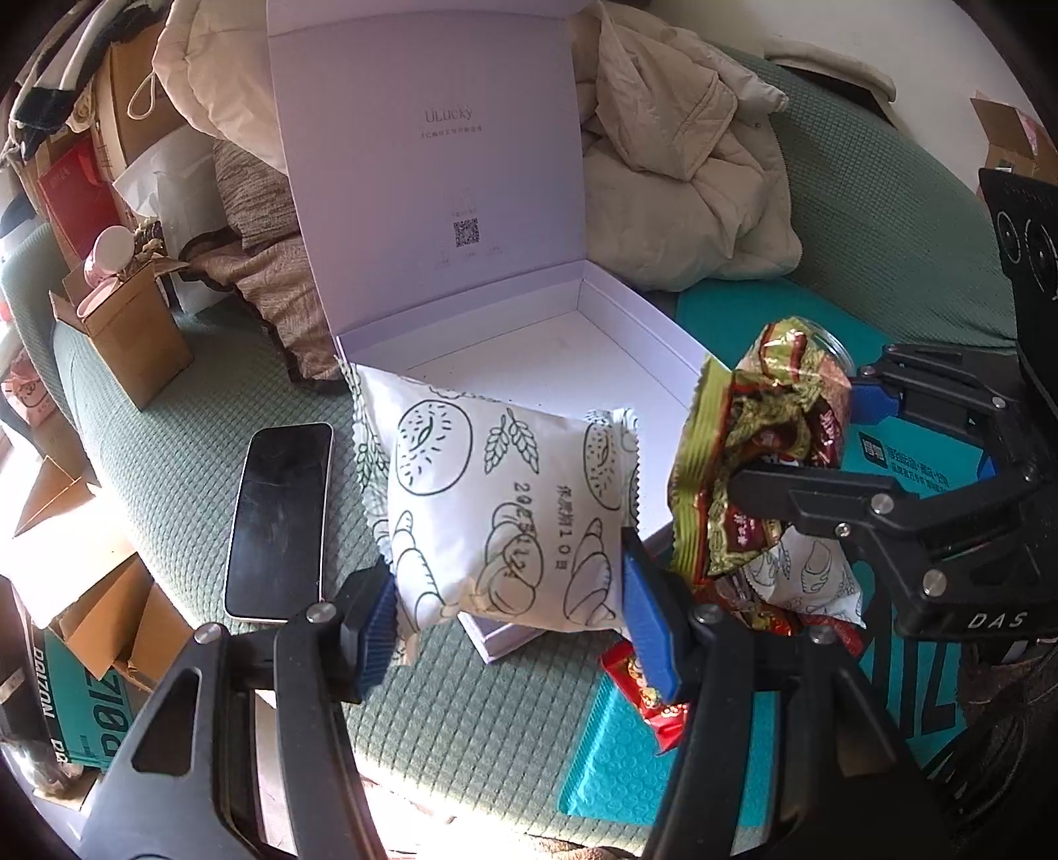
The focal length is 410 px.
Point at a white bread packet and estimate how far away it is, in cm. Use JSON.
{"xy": [510, 510], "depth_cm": 9.1}
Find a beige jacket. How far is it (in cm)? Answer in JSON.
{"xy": [675, 166], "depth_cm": 33.3}
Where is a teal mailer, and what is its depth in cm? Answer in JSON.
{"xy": [635, 748], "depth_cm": 15.4}
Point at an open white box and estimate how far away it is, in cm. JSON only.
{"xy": [596, 344], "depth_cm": 34.4}
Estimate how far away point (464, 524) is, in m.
0.088
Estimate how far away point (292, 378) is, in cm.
29.2
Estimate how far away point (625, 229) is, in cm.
34.9
